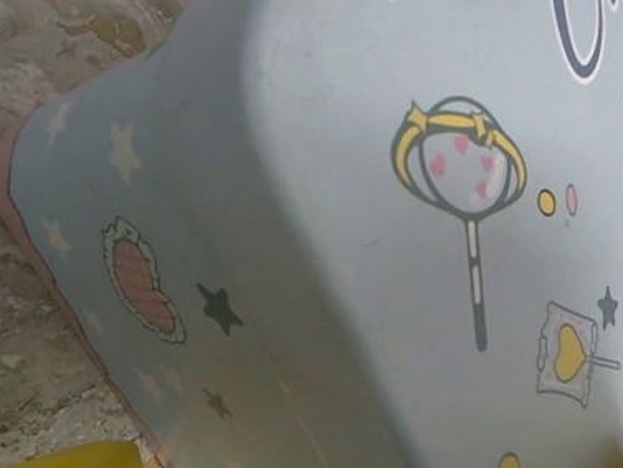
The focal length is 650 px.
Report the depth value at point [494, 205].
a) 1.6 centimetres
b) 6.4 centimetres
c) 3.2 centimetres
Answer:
b
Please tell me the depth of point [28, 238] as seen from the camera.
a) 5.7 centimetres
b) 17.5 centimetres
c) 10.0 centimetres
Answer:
c
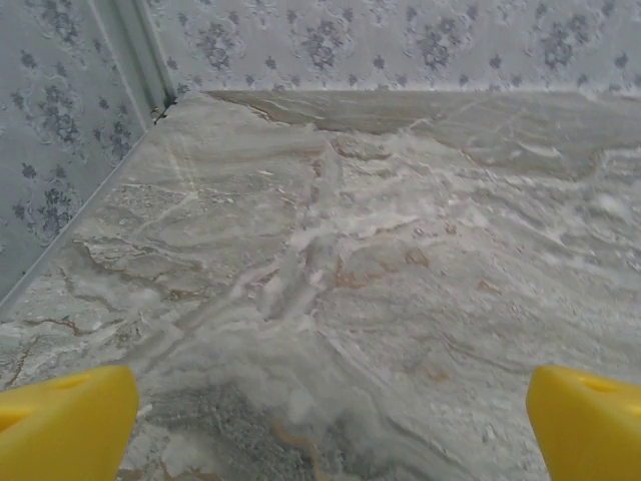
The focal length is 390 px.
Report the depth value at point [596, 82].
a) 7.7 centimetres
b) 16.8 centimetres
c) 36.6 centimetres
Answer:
c
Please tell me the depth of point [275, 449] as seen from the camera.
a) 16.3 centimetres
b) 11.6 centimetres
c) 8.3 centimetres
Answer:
a
